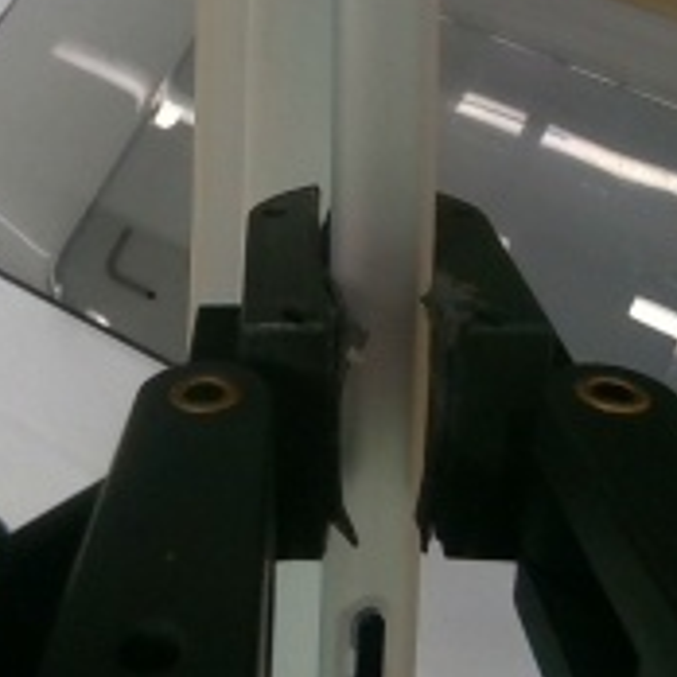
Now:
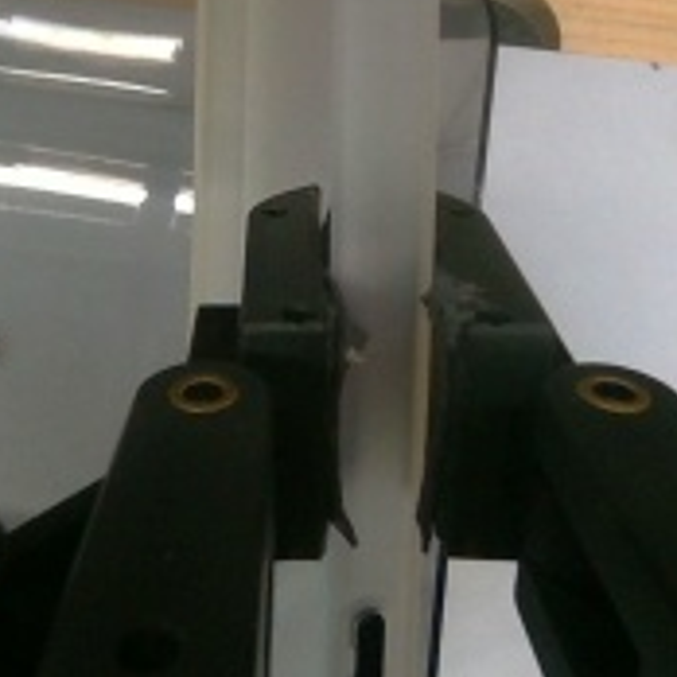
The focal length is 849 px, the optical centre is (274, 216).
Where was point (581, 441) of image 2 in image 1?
on the gripper
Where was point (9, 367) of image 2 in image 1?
hidden
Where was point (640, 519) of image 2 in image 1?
on the gripper
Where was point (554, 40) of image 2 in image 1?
out of view
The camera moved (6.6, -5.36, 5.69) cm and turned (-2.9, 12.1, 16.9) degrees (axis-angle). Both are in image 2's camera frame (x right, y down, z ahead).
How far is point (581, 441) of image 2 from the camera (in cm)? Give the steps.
Same point in image 1: it moves with the camera, so can't triangulate
Estimated depth ≈ 6.6 cm
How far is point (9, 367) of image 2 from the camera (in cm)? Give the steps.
Same point in image 1: hidden, so can't triangulate
Estimated depth ≈ 23.9 cm
